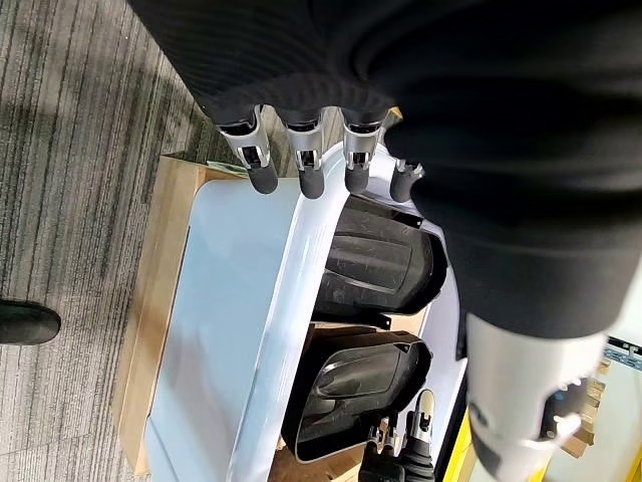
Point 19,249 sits 47.6 cm from the camera.
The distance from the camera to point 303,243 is 20.3 cm.
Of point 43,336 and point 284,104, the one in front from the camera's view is point 284,104.
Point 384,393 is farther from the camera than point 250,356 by 21.1 cm.
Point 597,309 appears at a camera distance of 5.4 cm.
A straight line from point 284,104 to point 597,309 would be 8.3 cm long.
